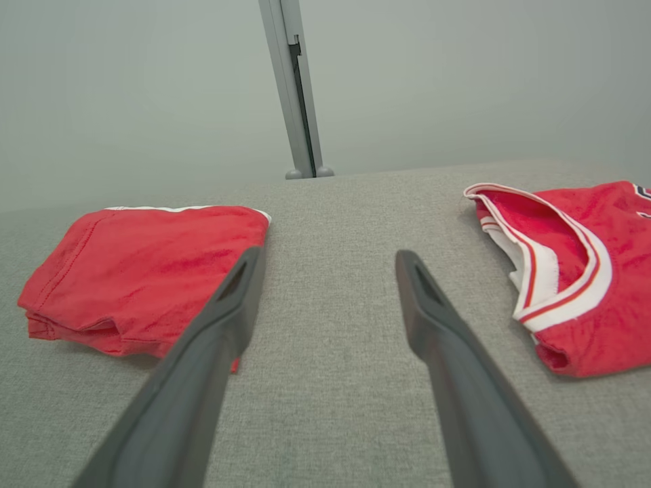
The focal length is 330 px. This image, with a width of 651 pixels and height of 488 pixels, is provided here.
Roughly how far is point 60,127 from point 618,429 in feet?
3.278

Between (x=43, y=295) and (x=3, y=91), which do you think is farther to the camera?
(x=3, y=91)

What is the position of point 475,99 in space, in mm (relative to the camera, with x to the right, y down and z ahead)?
(280, -273, 605)

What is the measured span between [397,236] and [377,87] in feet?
1.384

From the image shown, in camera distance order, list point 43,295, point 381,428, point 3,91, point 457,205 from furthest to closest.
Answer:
1. point 3,91
2. point 457,205
3. point 43,295
4. point 381,428

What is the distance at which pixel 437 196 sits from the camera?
356 mm

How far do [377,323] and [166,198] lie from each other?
1.191 feet

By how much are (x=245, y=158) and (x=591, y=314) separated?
67.8 cm

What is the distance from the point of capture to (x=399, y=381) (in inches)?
7.85

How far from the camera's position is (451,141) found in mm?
661

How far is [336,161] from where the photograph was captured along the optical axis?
71.6 centimetres

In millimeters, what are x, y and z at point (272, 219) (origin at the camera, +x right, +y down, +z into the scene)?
(-58, -27, 358)

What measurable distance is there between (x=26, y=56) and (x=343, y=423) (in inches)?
35.02

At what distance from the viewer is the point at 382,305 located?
0.242 metres

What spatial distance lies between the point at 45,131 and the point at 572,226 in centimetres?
98.7

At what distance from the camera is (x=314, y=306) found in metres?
0.249

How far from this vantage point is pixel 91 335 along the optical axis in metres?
0.217

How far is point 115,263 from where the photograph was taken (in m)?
0.251

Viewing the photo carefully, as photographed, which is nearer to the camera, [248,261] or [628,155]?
[248,261]

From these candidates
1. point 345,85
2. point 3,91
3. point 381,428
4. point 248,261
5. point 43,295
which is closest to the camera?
point 248,261

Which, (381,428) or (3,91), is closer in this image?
(381,428)

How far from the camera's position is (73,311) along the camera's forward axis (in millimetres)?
216

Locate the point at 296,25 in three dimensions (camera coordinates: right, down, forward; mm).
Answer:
(-52, -381, 564)
